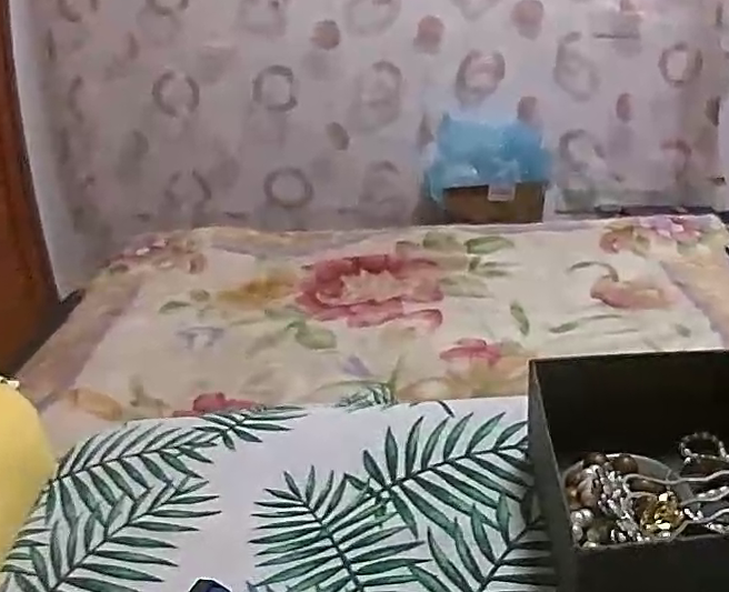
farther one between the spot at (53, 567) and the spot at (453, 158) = The spot at (453, 158).
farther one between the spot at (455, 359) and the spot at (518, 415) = The spot at (455, 359).
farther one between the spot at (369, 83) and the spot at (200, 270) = The spot at (369, 83).
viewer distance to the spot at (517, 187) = 1.97m.
